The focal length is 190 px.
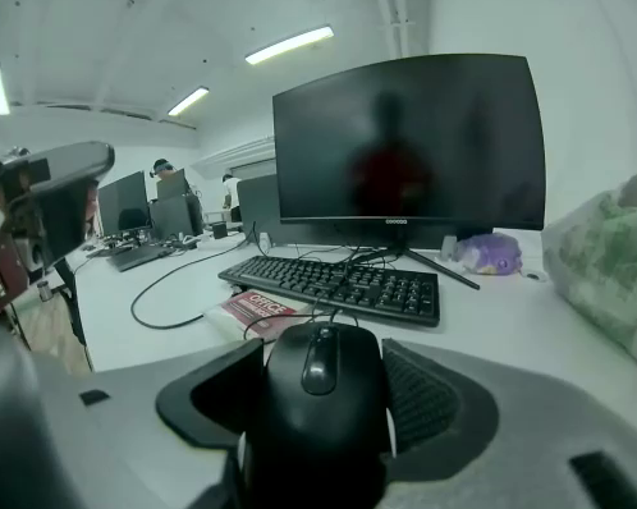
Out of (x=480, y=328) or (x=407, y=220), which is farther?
(x=407, y=220)

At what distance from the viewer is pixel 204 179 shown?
15.800 ft

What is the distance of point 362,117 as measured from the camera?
354 mm

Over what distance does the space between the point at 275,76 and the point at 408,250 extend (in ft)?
13.782

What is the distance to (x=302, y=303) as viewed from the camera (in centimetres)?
30.6

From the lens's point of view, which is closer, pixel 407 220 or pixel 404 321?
pixel 404 321

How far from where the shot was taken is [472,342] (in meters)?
0.193

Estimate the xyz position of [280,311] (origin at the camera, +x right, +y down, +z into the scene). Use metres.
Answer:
(-0.057, 0.087, 0.285)

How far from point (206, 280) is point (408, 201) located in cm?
51.4

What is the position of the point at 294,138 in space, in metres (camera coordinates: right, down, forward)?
(-0.061, -0.295, 0.441)

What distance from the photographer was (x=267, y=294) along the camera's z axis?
13.57 inches

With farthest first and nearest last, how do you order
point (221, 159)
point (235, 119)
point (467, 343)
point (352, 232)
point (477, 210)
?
point (221, 159)
point (235, 119)
point (352, 232)
point (477, 210)
point (467, 343)

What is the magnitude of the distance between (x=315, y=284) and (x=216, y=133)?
558.9cm

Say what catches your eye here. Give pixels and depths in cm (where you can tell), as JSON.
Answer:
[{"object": "black computer mouse", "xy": [315, 435]}, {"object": "dark monitor", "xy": [408, 155], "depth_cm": 33.9}, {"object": "crumpled plastic bag", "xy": [633, 270]}, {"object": "black keyboard", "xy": [338, 281], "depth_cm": 32.4}]

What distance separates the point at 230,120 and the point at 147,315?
16.999 feet

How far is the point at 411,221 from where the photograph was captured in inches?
14.91

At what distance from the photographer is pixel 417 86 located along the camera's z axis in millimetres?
282

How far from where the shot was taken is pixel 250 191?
651mm
